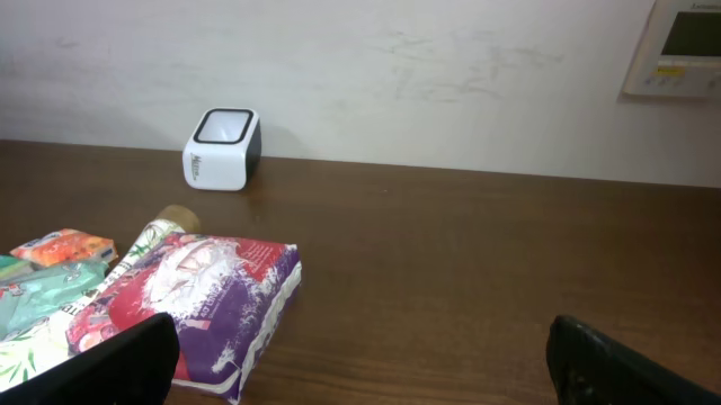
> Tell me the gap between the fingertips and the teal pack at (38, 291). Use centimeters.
32.1 cm.
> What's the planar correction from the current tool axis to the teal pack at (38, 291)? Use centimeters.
Left by 25.5 cm and down by 11.4 cm.
